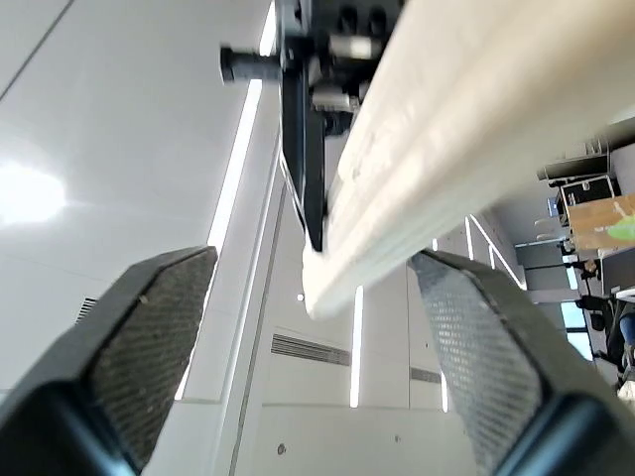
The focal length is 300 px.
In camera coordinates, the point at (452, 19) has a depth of 2.7 inches.
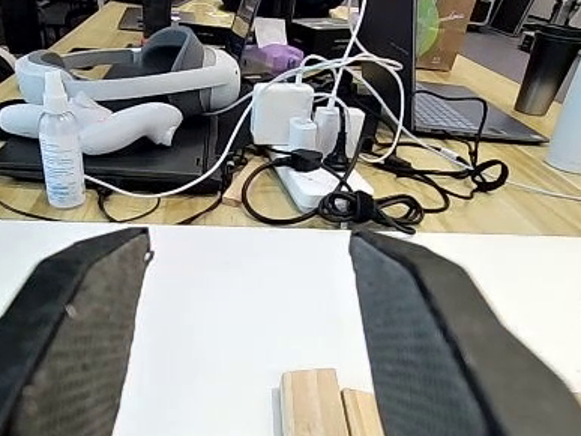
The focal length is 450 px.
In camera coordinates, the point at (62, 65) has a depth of 23.2 inches.
